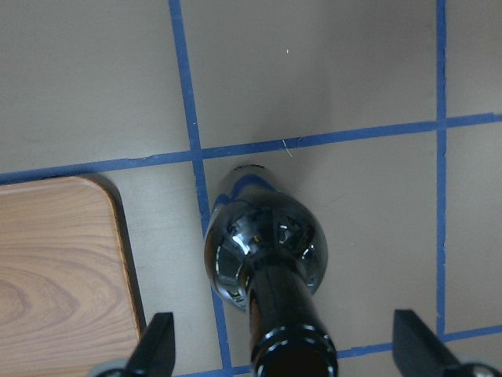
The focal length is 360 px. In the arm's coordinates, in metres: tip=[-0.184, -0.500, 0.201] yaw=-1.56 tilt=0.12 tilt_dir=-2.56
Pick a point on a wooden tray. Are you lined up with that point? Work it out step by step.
Wooden tray: at (68, 318)
Where the gripper would land: (252, 206)
Gap right in the picture ≈ -0.189 m
Gap up in the picture ≈ -0.113 m
Picture right, in the arm's axes = (cos(yaw), sin(yaw)) = (cos(-1.56), sin(-1.56)) = (0.011, -1.000)
Picture up, in the arm's axes = (-sin(yaw), cos(yaw)) = (1.000, 0.011)
Move = gap right * picture right + gap up * picture up = -0.189 * (0.011, -1.000) + (-0.113) * (1.000, 0.011) = (-0.115, 0.188) m
New position = tip + move = (-0.184, -0.500) + (-0.115, 0.188) = (-0.299, -0.312) m
Length of the move = sqrt((-0.115)^2 + 0.188^2) = 0.220 m
Lined up (within 0.02 m)? 0.220 >= 0.02, so no
